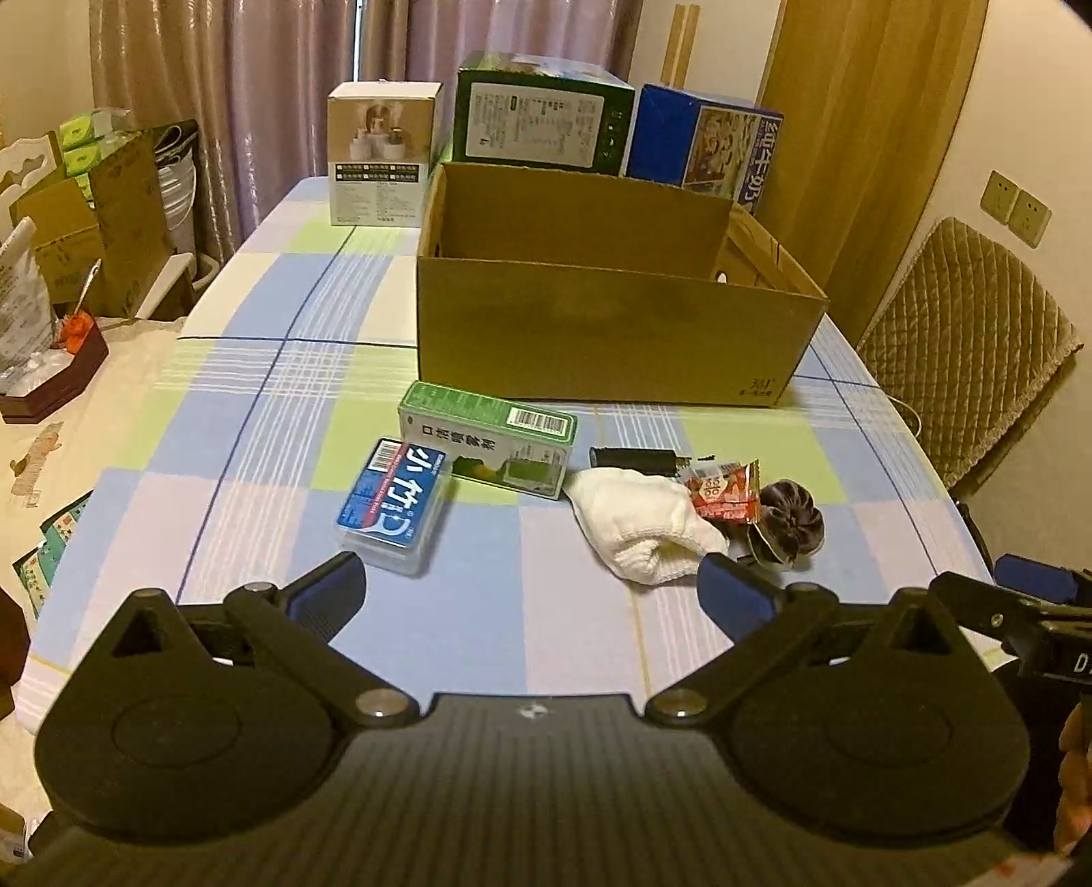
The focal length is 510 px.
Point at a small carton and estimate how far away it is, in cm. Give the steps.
Pixel: (498, 441)
Edge pixels: (400, 418), (568, 459)
Size in the image = √((568 - 400)² + (459 - 418)²) = 173 px
Real size ≈ 11.2 cm
Depth = focal length · real size / size in the image = 510 · 11.2 / 173 = 33.0 cm
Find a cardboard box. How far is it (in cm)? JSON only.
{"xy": [559, 284], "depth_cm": 34.0}
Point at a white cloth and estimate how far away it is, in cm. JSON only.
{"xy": [639, 522], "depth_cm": 29.2}
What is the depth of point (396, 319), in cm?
48.0
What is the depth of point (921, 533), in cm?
36.8
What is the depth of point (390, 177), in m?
0.565
